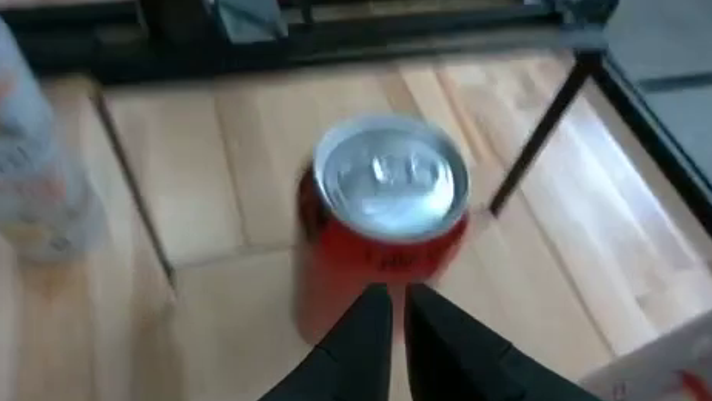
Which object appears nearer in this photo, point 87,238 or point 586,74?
point 586,74

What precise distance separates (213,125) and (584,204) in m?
0.298

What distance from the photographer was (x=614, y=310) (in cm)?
34.2

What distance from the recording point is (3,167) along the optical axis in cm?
23.9

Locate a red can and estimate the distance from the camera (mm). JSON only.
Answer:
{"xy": [386, 227], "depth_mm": 156}

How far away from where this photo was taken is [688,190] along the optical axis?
403 millimetres

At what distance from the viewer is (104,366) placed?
0.281m

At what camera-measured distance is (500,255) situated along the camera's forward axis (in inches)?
11.97

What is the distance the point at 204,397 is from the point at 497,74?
0.374 metres

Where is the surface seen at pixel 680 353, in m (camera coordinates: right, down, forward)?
(0.093, 0.044, 0.140)

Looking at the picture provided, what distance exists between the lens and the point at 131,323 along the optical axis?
0.297 meters

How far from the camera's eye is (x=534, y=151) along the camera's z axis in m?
0.273

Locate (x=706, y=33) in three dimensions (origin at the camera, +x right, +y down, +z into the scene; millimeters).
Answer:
(1423, -677, 2032)

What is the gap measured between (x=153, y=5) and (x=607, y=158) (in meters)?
0.389

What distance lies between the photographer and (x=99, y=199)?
1.075 feet

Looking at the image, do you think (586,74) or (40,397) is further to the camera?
(40,397)

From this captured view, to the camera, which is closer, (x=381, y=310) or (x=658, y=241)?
(x=381, y=310)

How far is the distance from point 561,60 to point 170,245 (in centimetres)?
39.8
